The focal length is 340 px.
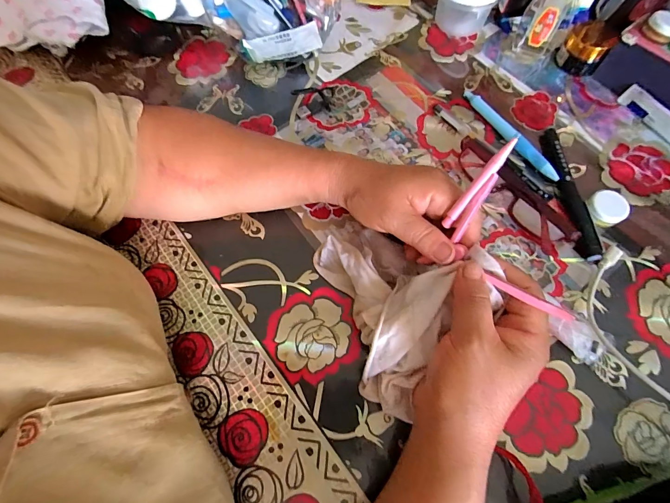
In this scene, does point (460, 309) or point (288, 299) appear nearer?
point (460, 309)

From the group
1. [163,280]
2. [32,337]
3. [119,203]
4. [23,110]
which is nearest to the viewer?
[32,337]

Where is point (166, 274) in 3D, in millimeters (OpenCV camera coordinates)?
(-152, 21, 305)

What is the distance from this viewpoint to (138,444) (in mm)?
186

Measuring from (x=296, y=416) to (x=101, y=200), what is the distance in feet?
0.731

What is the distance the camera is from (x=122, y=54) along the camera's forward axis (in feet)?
1.360

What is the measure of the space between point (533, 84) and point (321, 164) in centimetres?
27.9

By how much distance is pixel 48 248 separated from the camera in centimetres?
20.3

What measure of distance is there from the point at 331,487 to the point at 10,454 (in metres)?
0.186

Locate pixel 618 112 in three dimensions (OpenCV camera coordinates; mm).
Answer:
(295, -145, 352)

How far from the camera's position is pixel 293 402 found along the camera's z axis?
0.863ft

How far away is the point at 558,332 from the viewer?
0.268 m

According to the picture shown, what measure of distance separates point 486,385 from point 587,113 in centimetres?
32.7

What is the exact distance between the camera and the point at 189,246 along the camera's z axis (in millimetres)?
318

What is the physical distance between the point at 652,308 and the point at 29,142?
1.531ft

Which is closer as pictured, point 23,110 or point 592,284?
point 23,110

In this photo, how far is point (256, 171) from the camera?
0.279 meters

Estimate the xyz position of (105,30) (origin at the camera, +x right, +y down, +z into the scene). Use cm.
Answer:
(-26.0, -25.0, 38.3)

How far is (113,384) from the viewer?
0.190 m

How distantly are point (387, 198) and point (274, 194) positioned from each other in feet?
0.330

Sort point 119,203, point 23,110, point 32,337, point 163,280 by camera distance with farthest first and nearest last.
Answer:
point 163,280
point 119,203
point 23,110
point 32,337

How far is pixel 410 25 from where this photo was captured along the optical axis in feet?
1.345

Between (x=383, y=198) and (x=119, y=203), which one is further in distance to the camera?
(x=119, y=203)
